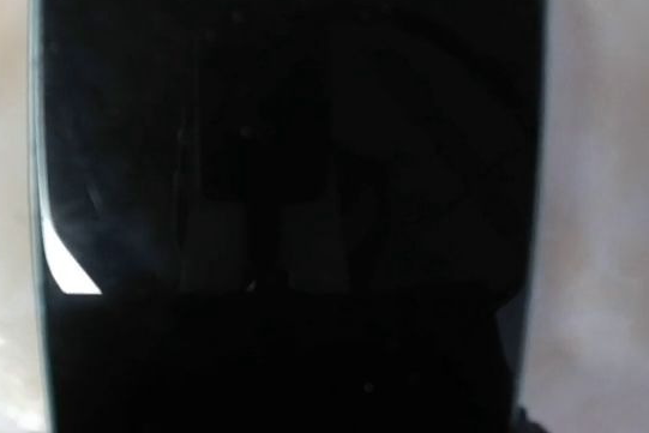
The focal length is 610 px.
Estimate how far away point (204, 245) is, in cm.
8.0
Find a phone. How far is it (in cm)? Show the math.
Location: (288, 78)
Edge pixels: (31, 158), (538, 158)
Span in pixels = 538 − 31 = 507 px
True span ≈ 6.8 cm
Distance from the camera = focal length × true span / span in pixels = 610 × 6.8 / 507 = 8.2 cm
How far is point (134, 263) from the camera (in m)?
0.080
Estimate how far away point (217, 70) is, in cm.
7.7
